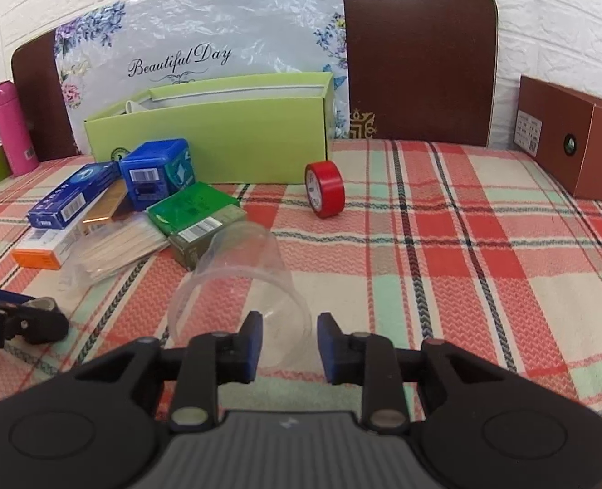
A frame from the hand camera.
**the depth at the surface at (387,212)?**
roughly 29.3 centimetres

**If you measured from the camera, would the surface at (158,240) or the surface at (228,181) be closer?**
the surface at (158,240)

**When you look at this photo, can you tell me which of the two, the surface at (443,329) or the surface at (159,89), is positioned farther away from the camera that took it?**
the surface at (159,89)

**Is the surface at (21,372) farther from the camera than the surface at (286,170), or is it the other way around?**
the surface at (286,170)

**What is the distance between the surface at (21,372) and the surface at (228,181), measured point to point?**
roughly 26.7 centimetres

